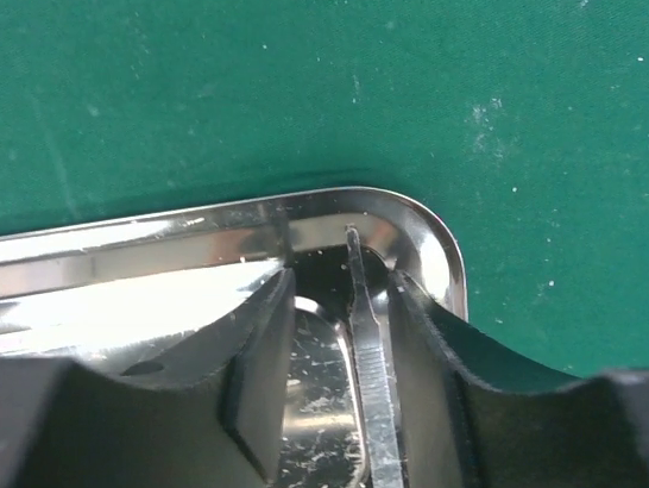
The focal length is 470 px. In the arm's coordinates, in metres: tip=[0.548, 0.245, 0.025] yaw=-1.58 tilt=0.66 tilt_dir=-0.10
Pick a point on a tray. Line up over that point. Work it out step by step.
Tray: at (430, 224)
Spot straight below the gripper: (340, 281)
Offset right in the picture ≈ 0.028 m
Offset up in the picture ≈ 0.018 m
Picture right, in the arm's axes = (cos(yaw), sin(yaw)) = (cos(-1.58), sin(-1.58)) = (-0.009, -1.000)
Picture up, in the arm's axes = (-sin(yaw), cos(yaw)) = (1.000, -0.009)
Move = offset right × picture right + offset up × picture up = 0.028 × (-0.009, -1.000) + 0.018 × (1.000, -0.009) = (0.018, -0.028) m
Goal = tip + move = (0.548, 0.245) + (0.018, -0.028) = (0.566, 0.217) m
Length of the move = √(0.018² + (-0.028)²) = 0.033 m
Lined up already (within 0.02 m)? 0.033 ≥ 0.02, so no
